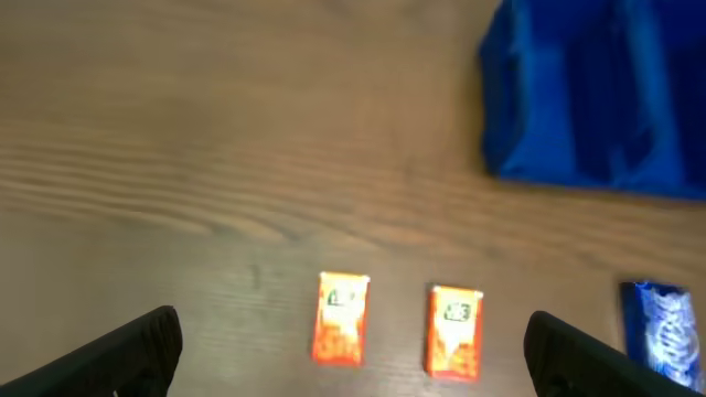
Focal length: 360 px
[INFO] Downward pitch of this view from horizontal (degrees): 72
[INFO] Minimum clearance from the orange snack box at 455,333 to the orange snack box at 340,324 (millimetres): 46
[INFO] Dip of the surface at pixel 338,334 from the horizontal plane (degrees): 4
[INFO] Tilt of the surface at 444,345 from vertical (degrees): 86
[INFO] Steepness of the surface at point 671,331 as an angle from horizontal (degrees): 1
